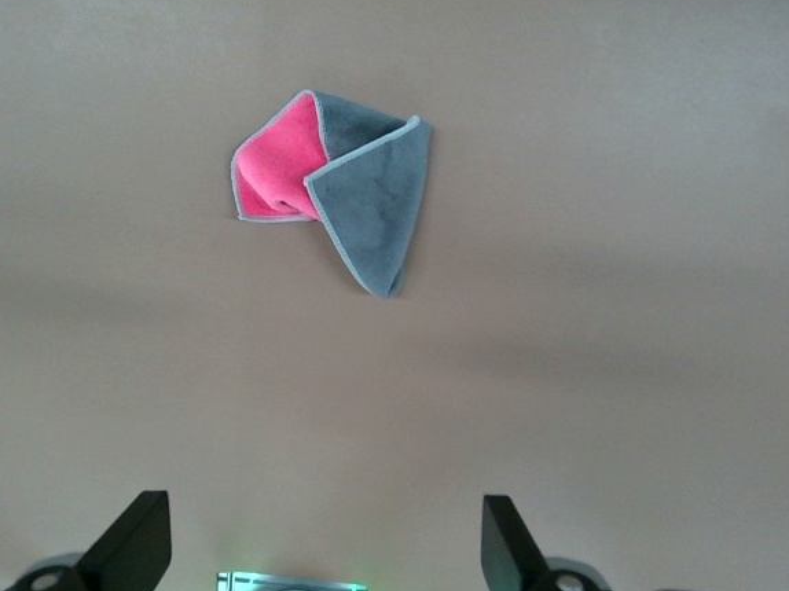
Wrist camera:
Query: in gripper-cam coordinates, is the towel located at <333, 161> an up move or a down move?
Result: Up.
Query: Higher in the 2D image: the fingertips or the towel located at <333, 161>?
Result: The towel located at <333, 161>.
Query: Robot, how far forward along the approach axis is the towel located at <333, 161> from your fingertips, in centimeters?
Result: 33.4 centimeters.
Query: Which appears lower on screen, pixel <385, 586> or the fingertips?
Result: Pixel <385, 586>.
